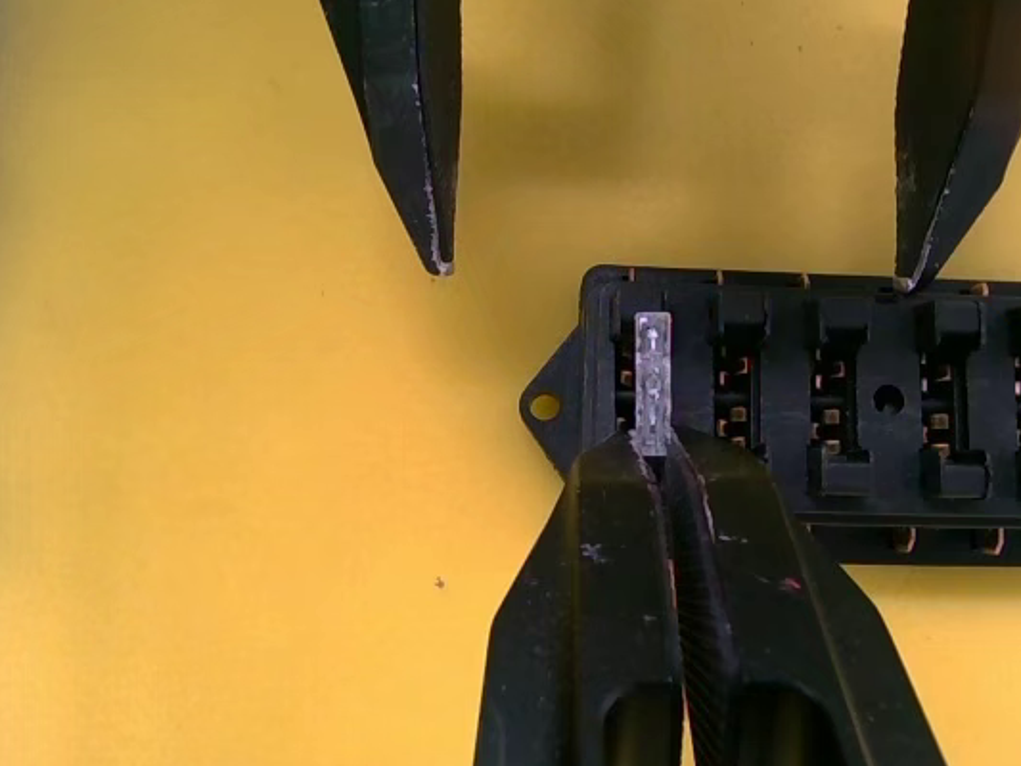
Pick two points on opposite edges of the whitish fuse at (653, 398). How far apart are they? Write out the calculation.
Actual span ≈ 2.0 cm
Endpoints: (653, 313), (653, 454)
Span in the image = 454 − 313 = 141 px
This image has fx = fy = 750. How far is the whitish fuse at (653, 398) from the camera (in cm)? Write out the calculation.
Distance = focal length × actual span / span in the image = 750 × 2.0 / 141 = 10.6 cm
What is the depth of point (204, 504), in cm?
12.5
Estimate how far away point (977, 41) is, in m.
0.10
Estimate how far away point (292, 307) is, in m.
0.13
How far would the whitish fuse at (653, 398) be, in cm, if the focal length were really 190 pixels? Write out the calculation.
Distance = focal length × actual span / span in the image = 190 × 2.0 / 141 = 2.7 cm
